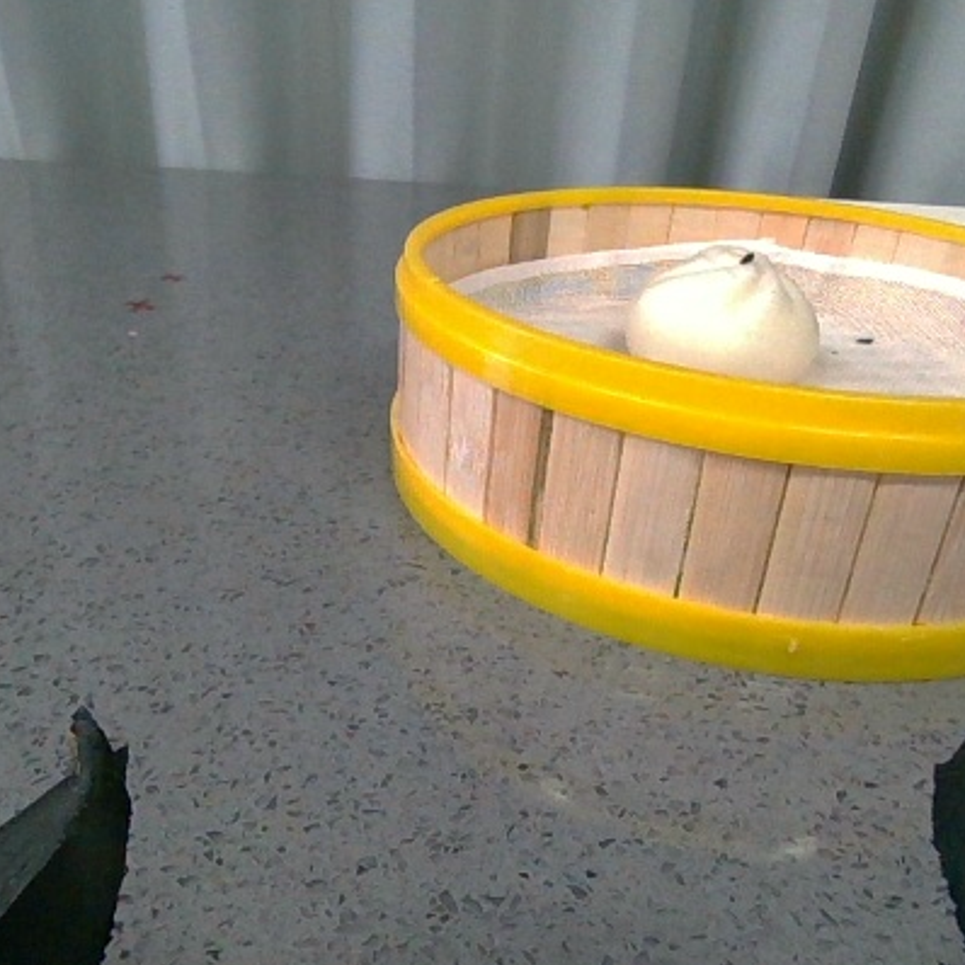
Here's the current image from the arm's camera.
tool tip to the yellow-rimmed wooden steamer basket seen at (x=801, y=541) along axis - 10.5 cm
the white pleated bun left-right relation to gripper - right
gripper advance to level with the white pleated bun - 20.5 cm
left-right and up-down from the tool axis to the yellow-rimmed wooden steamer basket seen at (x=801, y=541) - 6.9 cm to the right; 2.4 cm down
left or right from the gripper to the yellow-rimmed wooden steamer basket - right
